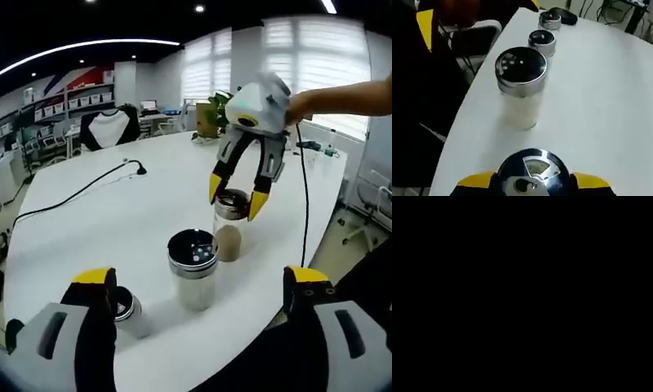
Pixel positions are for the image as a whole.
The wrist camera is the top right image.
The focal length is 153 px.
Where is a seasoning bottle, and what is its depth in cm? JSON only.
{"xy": [533, 182], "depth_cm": 9.9}
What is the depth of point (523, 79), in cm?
14.0
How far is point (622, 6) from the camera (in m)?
1.56
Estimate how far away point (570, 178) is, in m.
0.10
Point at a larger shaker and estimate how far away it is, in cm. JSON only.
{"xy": [520, 80], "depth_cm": 13.9}
